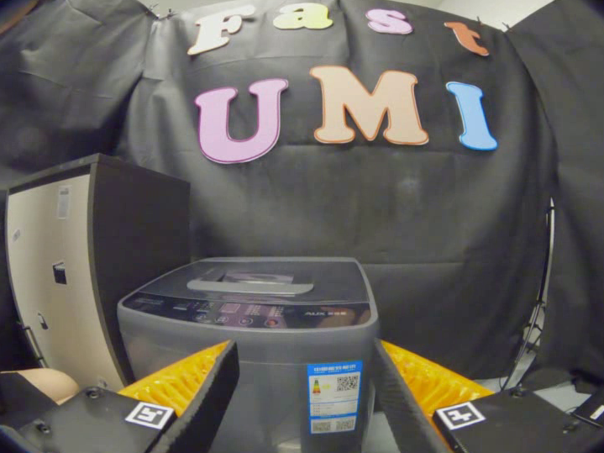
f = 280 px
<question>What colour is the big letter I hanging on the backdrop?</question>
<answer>Blue</answer>
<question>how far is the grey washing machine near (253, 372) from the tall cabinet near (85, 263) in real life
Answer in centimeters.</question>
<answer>26.0 cm.</answer>
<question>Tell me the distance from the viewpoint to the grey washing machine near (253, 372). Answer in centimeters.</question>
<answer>24.8 cm.</answer>
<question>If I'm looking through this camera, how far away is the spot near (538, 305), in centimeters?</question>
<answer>71.4 cm.</answer>
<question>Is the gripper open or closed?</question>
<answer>Open</answer>
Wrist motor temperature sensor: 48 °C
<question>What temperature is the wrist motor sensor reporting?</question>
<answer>The wrist motor sensor is reporting 48 °C.</answer>
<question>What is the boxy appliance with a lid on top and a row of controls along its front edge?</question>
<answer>A washing machine</answer>
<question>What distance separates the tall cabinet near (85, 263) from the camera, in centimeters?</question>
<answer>27.0 cm.</answer>
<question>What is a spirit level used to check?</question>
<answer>A spirit level is used to check whether a surface is perfectly horizontal or vertical.</answer>
